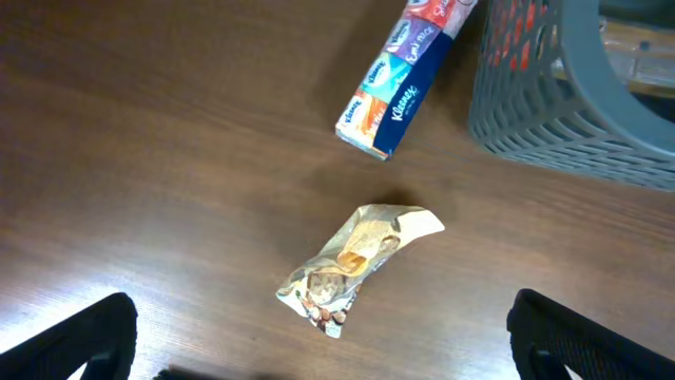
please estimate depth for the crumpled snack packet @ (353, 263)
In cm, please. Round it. 37 cm.
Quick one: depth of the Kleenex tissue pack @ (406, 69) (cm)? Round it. 39 cm.
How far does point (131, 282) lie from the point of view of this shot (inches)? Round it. 17 in.
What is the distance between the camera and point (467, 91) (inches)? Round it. 18 in.
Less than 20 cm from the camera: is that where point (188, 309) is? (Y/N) N.
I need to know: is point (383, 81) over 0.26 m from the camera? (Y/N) Y.
